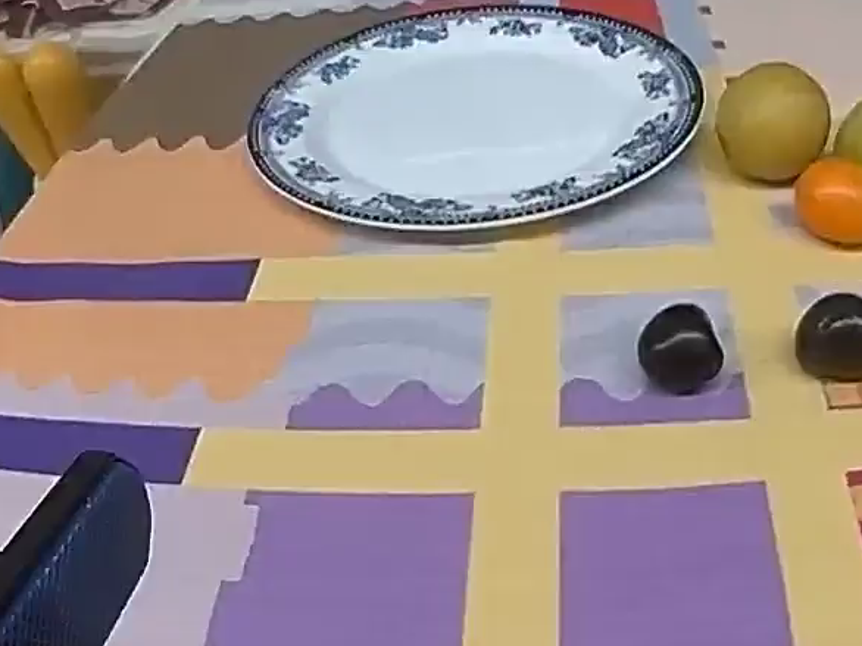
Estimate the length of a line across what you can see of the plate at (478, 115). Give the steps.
Real size ≈ 21.6 cm
Edges: (250, 151), (701, 86)
Size in pixels = √((701 - 250)² + (151 - 86)²) = 456 px
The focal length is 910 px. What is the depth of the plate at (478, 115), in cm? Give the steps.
Depth = focal length · real size / size in pixels = 910 · 21.6 / 456 = 43.1 cm
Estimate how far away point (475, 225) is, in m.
0.346
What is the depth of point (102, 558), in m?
0.091
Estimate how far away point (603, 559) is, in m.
0.235
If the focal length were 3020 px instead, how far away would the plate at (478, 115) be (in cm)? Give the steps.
Depth = focal length · real size / size in pixels = 3020 · 21.6 / 456 = 143.1 cm
